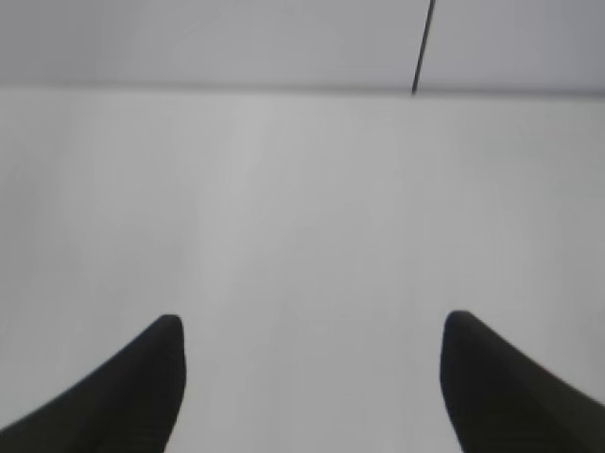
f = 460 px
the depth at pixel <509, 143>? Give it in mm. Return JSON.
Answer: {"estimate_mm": 436}
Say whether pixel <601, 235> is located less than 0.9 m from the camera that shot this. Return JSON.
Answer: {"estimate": true}
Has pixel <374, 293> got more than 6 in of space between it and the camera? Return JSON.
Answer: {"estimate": true}
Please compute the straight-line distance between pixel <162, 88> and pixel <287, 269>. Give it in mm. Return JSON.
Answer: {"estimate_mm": 256}
